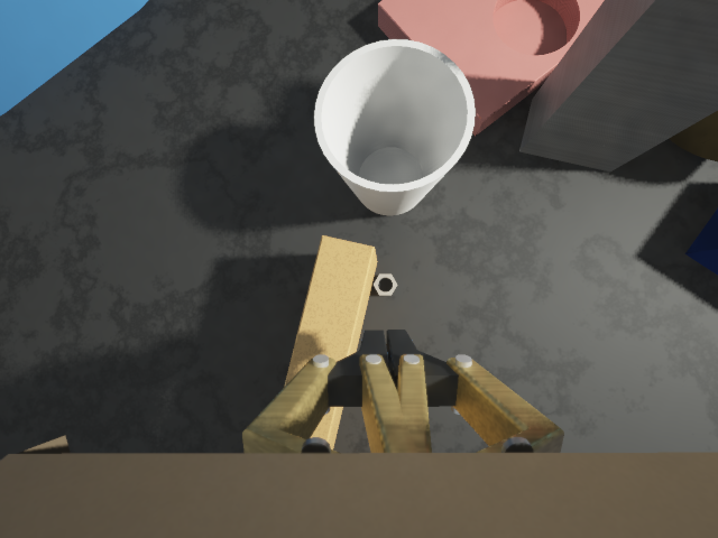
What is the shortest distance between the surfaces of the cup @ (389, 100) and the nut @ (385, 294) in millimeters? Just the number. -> 37
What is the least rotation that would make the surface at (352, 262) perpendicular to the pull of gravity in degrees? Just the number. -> 0
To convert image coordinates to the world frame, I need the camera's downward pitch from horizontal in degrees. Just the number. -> 83
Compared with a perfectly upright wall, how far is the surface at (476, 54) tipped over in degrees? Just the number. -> 90
